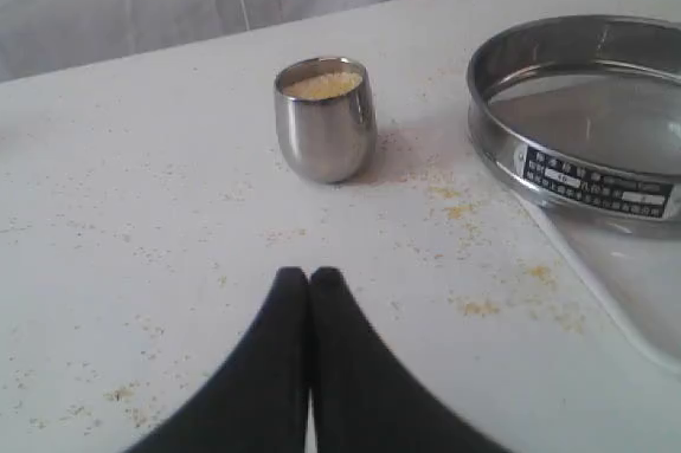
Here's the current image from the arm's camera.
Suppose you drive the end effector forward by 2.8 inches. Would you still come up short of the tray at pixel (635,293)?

Yes.

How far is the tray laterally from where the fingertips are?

Right 6.9 inches.

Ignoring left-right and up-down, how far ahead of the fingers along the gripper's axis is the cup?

10.5 inches.

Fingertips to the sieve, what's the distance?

10.9 inches.

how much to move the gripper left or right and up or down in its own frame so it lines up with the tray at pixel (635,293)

Right 6.9 inches; down 4.2 inches.

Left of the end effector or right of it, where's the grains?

Right.

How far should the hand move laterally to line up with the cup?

Right 0.6 inches.

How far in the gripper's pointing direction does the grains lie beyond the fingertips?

12.1 inches.

